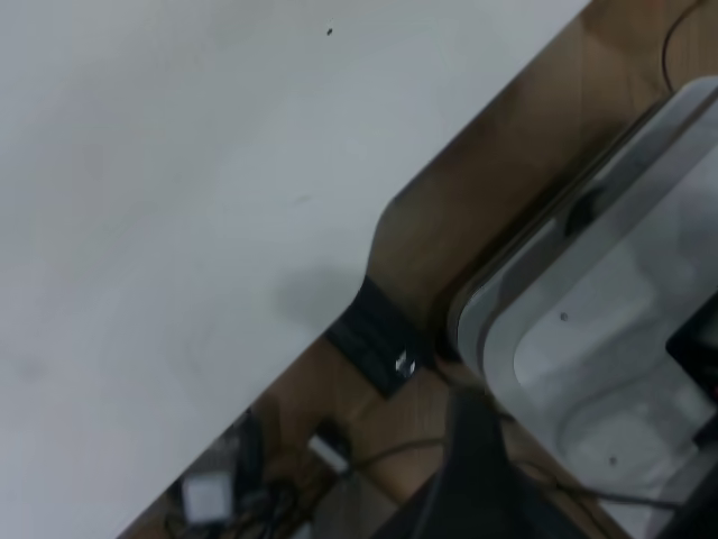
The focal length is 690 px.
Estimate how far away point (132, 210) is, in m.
0.377
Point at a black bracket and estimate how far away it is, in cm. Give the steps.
Location: (375, 337)
Edge pixels: (354, 365), (405, 316)
Size in the image = sqrt((405 - 354)^2 + (365 - 316)^2) = 71 px
Actual size: about 11.9 cm
Distance from the camera = focal length * actual size / size in the image = 690 * 11.9 / 71 = 115.6 cm
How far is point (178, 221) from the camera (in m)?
0.378
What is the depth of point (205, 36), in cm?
37.4
